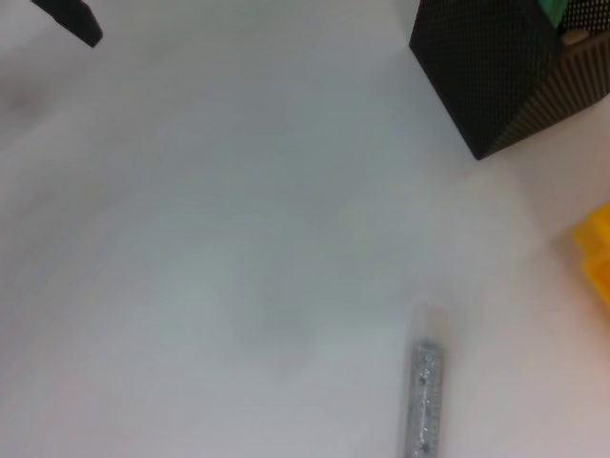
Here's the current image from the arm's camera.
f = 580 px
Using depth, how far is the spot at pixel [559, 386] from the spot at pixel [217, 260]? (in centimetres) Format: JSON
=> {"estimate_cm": 16.6}
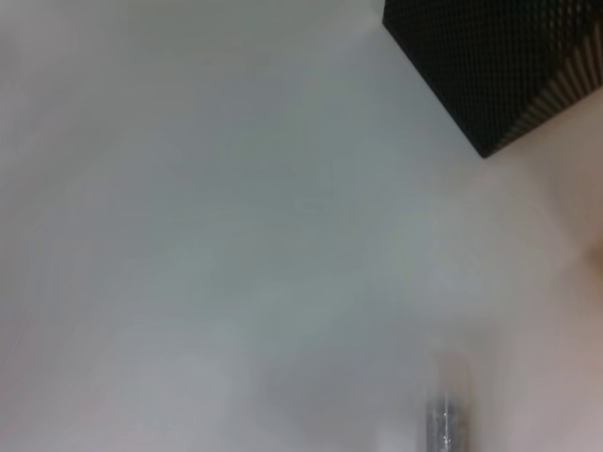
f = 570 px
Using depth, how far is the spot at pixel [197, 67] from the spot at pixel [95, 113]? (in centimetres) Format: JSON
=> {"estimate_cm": 4.5}
